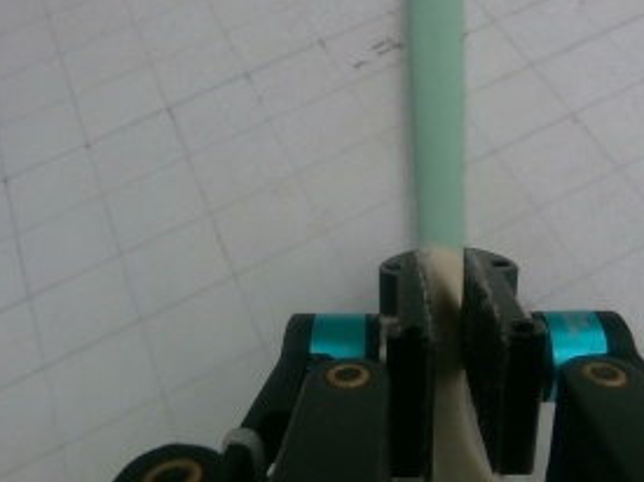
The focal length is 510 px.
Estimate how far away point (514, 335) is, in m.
0.070
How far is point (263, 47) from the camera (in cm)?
15.1
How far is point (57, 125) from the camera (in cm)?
14.5
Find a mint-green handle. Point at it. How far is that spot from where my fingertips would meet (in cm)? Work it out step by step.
Where the fingertips would meet: at (431, 304), depth ~ 11.2 cm
Mint-green handle: at (434, 94), depth ~ 13.6 cm
Forward = object depth - fingertip depth = 13.6 - 11.2 = 2.4 cm
Right of the fingertips ~ 0.3 cm
Down from the fingertips ~ -5.5 cm
Total distance = sqrt(forward**2 + right**2 + down**2) = sqrt(2.4**2 + 0.3**2 + (-5.5)**2) = 6.0 cm
